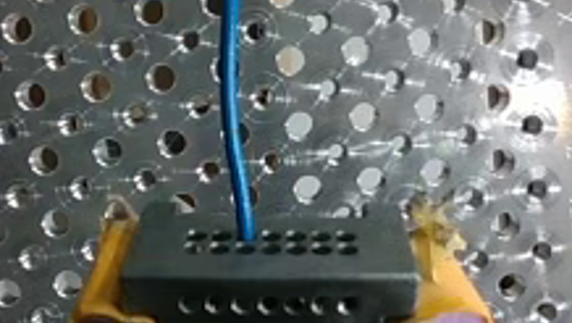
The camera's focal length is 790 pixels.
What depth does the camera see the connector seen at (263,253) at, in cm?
11.1

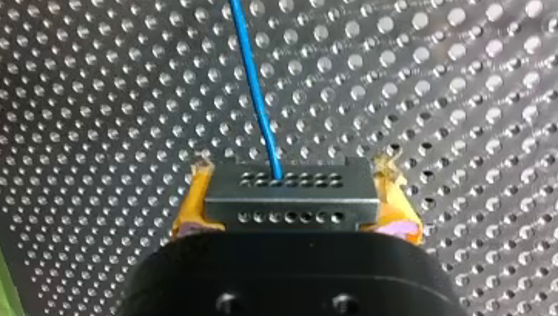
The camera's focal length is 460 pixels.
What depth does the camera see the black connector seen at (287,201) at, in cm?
10.8

